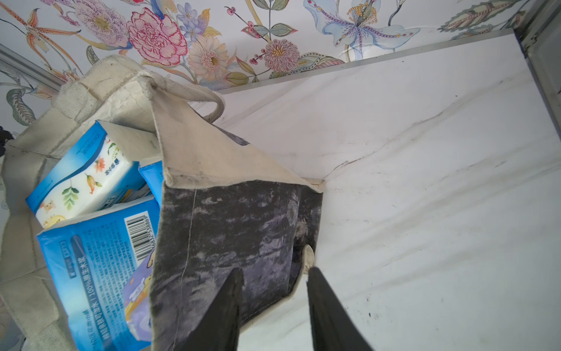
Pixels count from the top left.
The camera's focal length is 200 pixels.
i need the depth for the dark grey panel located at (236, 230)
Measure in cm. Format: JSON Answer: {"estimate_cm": 17}
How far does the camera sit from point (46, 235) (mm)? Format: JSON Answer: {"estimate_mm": 180}
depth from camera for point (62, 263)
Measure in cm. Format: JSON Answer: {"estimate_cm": 18}
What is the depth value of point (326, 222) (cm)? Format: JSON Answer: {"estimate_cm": 36}
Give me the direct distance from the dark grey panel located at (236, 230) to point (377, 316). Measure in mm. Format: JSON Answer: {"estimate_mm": 267}
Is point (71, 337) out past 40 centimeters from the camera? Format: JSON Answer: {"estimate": false}
